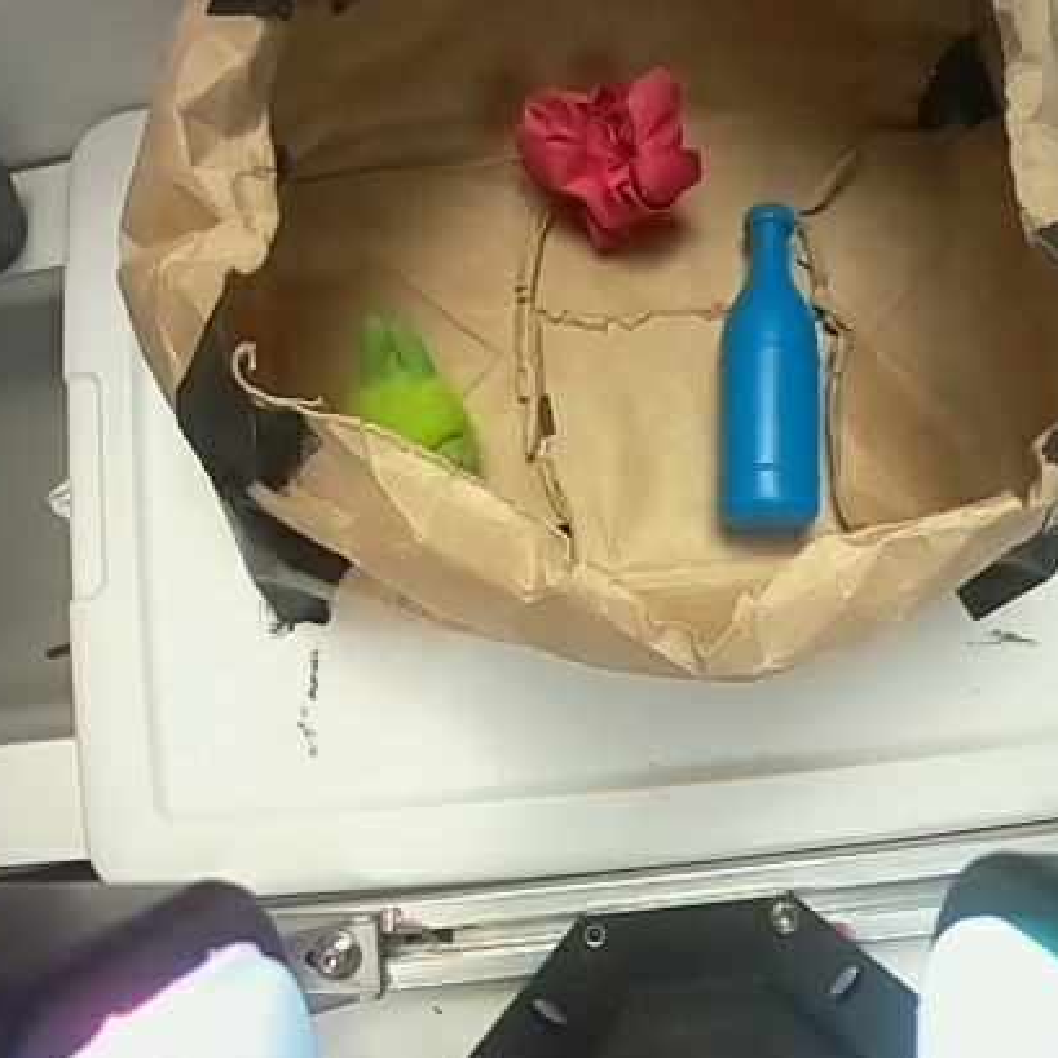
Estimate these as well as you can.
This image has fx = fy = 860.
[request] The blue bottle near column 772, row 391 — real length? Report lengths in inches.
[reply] Around 4.5 inches
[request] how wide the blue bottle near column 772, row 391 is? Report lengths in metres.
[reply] Around 0.032 metres
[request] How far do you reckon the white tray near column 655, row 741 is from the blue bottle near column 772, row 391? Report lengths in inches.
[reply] Around 4.7 inches
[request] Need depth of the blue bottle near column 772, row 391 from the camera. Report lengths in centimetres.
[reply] Around 27.1 centimetres
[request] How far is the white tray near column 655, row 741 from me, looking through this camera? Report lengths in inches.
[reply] Around 11.4 inches
